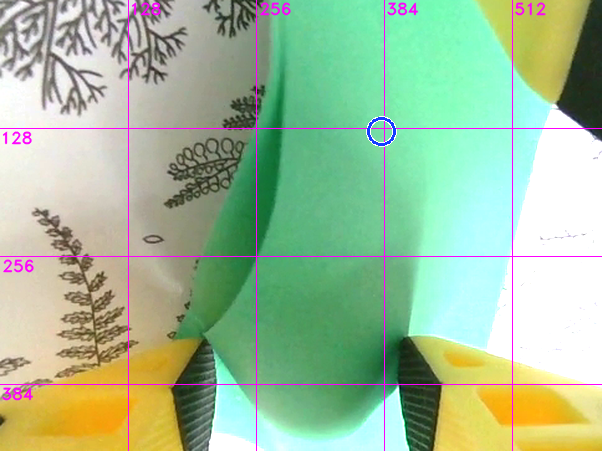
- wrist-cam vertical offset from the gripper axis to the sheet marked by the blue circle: up: 4.0 cm
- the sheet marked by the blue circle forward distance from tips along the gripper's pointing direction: 1.9 cm
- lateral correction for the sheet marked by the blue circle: right
